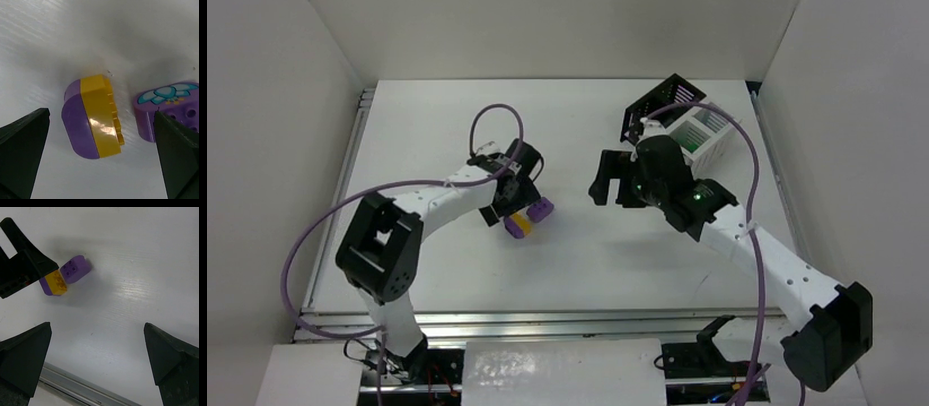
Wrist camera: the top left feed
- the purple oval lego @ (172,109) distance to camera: 0.161 metres
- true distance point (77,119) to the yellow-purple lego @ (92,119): 0.012 metres
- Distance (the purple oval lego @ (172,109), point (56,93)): 0.099 metres
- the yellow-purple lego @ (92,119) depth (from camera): 0.166 metres
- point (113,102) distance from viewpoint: 0.169 metres
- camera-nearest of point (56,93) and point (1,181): point (1,181)
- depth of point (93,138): 0.173 metres
